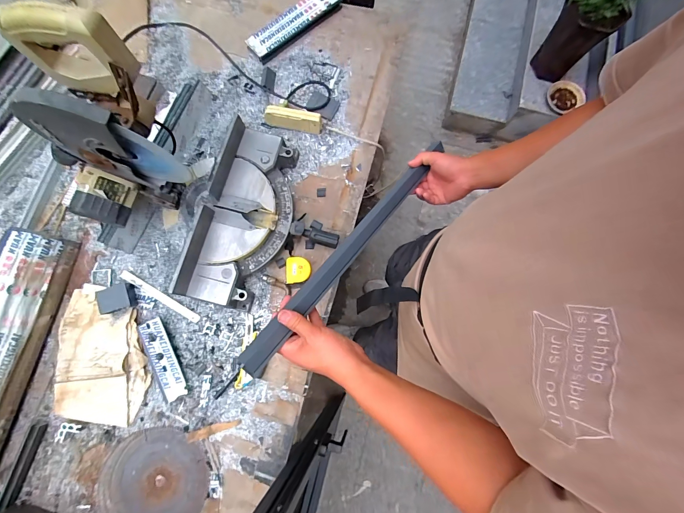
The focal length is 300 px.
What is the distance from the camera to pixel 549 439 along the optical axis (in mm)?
206

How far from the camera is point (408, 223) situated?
1.584 m

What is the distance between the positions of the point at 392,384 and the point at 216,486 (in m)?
0.620

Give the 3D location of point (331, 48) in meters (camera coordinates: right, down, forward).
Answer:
(-0.033, -0.674, 0.968)

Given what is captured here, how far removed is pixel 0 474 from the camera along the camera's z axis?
722mm

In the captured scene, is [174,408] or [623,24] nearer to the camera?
[174,408]

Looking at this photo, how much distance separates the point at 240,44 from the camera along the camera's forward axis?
0.999 meters

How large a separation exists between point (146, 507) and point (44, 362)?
0.446 meters

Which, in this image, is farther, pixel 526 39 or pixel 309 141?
pixel 526 39

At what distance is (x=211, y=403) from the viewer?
2.486ft

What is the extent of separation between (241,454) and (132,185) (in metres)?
0.692

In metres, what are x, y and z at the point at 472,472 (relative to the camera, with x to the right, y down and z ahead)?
(0.143, 0.237, 0.329)

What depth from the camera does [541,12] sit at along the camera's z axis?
164.2 cm

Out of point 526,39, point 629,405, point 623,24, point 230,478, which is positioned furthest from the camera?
point 526,39

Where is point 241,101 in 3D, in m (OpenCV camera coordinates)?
(-0.306, -0.472, 0.910)

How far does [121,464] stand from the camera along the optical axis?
741 millimetres

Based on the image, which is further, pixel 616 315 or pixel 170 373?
pixel 170 373

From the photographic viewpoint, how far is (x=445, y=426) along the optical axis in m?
0.367

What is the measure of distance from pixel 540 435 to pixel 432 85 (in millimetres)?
1980

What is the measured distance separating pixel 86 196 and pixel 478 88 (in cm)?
184.3

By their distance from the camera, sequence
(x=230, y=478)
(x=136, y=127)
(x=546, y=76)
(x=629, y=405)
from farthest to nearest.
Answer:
(x=546, y=76) > (x=230, y=478) > (x=136, y=127) > (x=629, y=405)

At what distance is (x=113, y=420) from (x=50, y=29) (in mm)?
833

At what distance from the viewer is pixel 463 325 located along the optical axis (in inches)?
12.41
